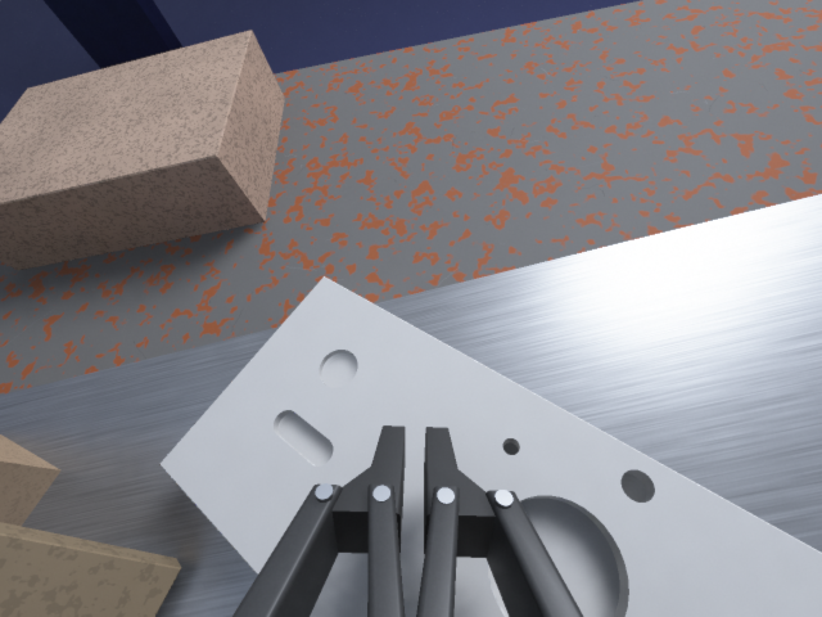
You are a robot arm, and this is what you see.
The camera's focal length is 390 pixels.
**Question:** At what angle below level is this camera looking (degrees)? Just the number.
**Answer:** 58

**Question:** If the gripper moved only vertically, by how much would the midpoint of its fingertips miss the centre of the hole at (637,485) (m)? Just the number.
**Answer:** 0.074

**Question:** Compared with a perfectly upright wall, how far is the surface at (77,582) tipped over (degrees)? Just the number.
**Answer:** 33

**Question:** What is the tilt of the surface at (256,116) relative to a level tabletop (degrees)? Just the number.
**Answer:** 90

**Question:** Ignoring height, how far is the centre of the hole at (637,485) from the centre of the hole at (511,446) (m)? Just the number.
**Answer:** 0.043

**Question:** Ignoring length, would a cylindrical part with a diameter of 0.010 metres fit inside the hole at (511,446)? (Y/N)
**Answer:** N

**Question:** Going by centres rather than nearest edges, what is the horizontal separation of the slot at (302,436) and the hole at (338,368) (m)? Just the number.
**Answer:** 0.032

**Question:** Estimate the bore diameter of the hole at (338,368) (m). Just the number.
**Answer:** 0.018

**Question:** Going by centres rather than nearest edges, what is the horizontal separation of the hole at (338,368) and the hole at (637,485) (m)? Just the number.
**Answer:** 0.123

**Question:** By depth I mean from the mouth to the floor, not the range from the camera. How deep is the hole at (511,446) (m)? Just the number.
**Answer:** 0.009

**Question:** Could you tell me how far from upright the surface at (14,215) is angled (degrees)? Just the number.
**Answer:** 0

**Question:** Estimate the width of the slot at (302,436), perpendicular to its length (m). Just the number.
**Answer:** 0.011

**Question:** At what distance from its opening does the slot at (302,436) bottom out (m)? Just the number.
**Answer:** 0.004

